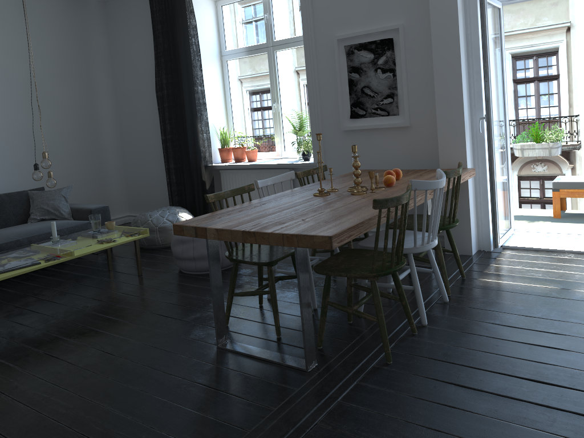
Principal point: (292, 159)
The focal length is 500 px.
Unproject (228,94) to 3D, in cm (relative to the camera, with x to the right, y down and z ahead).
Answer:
(-78, -80, 624)

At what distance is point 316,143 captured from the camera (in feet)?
16.4

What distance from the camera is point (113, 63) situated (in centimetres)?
673

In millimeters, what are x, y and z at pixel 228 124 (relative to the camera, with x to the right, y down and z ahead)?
(-800, -441, 6317)

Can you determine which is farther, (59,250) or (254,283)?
(59,250)

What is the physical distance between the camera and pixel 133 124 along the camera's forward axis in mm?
6640

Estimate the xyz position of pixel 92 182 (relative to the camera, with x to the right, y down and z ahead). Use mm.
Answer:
(-2578, 305, 6476)

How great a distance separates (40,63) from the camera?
19.6 feet

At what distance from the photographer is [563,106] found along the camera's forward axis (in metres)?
11.1

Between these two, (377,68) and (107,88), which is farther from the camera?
(107,88)

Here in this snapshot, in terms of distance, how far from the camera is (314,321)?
3045 mm

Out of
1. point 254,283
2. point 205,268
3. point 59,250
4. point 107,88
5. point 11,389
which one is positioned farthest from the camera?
point 59,250

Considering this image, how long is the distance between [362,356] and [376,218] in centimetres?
71

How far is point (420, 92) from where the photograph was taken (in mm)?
4347

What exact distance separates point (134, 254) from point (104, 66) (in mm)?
2861

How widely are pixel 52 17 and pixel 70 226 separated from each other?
2.73 m

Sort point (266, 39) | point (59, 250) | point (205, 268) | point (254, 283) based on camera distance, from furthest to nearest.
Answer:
point (59, 250) → point (266, 39) → point (205, 268) → point (254, 283)

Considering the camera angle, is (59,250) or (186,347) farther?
(59,250)

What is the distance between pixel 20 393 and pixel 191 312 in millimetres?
1120

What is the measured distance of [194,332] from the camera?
120 inches

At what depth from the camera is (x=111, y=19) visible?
262 inches

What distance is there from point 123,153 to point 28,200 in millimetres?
1617

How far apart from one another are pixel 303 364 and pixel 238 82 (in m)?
4.20
